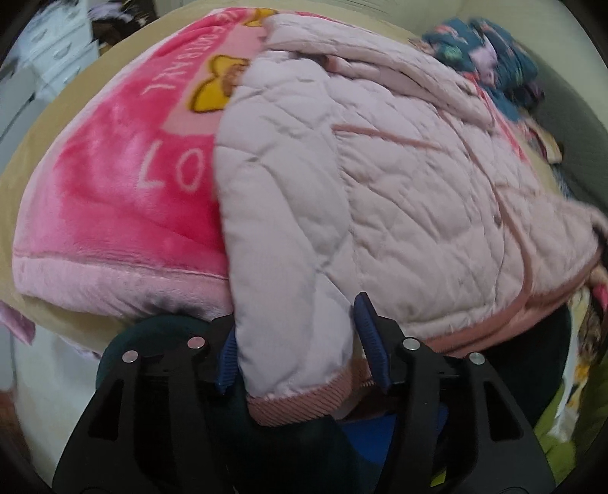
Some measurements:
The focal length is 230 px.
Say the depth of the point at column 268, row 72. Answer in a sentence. It's 8.1 inches away.
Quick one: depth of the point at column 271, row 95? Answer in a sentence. That's 7.3 inches.
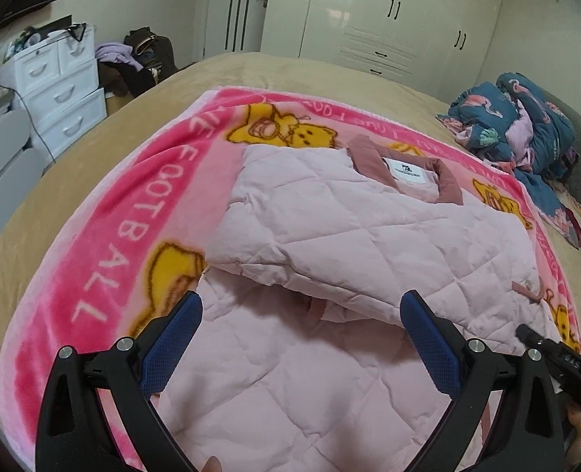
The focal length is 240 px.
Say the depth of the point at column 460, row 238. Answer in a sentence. It's 9.2 inches away.
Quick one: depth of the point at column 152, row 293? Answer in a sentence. That's 8.4 inches.
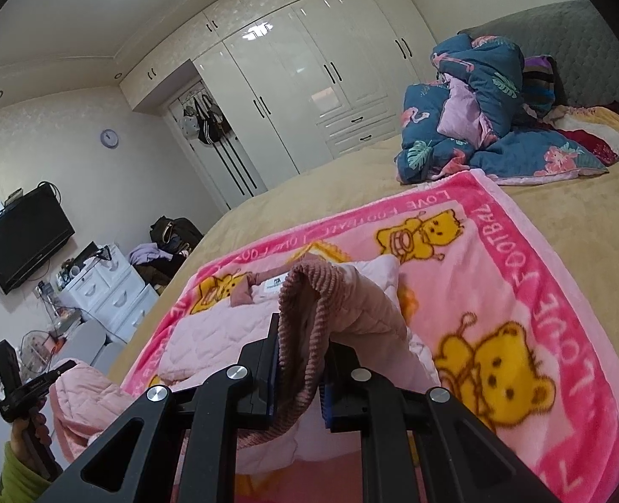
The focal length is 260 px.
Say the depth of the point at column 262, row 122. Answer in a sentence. It's 96.6 inches away.
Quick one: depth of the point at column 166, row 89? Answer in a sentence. That's 96.5 inches.
